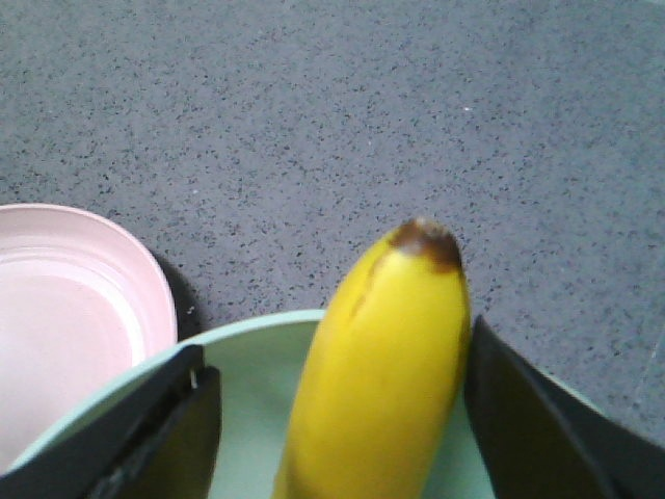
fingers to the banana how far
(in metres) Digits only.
0.016
